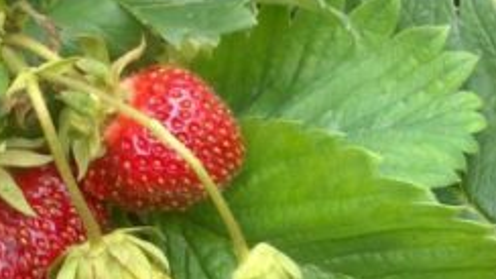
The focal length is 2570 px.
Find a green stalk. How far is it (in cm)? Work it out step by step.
Position in the image: (175, 149)
Edges: (55, 76), (249, 245)
Apparent span = √((249 − 55)² + (245 − 76)²) = 257 px
Real span ≈ 4.0 cm
Distance = focal length × real span / apparent span = 2570 × 4.0 / 257 = 40.0 cm
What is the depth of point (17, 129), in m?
0.425
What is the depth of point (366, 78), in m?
0.443
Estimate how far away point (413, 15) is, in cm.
45.2
